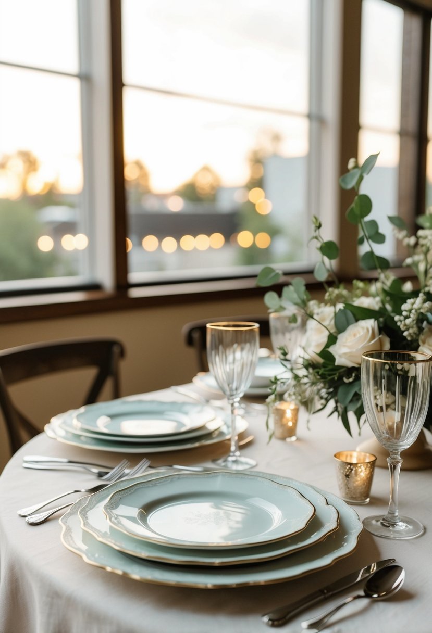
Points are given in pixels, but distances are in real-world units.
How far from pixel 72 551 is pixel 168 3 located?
2706 millimetres

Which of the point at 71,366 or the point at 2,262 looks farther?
the point at 2,262

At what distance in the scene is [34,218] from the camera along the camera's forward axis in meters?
2.42

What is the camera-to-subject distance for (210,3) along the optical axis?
302 centimetres

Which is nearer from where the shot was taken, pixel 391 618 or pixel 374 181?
pixel 391 618

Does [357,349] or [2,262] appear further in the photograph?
[2,262]

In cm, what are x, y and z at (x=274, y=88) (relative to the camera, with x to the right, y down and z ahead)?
(31, -121, 338)

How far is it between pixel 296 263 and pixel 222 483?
9.33 feet

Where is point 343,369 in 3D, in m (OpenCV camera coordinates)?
(0.20, 0.08, 0.99)

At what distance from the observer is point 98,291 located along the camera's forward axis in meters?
2.55

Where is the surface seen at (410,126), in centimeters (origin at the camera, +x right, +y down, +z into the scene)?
(134, -131, 438)

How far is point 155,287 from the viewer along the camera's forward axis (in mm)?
2783

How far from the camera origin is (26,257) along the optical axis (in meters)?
2.42

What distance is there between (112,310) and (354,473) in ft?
5.63

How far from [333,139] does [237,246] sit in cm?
90

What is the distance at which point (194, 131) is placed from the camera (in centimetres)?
300

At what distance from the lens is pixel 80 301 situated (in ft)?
7.66

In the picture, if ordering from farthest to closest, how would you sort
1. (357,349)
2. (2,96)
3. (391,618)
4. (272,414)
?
(2,96) > (272,414) > (357,349) > (391,618)

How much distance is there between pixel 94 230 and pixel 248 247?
0.97m

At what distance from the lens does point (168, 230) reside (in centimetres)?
293

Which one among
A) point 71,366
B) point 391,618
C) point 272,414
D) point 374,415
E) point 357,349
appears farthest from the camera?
point 71,366

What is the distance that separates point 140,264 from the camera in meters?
2.81

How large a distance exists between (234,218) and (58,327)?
1268mm
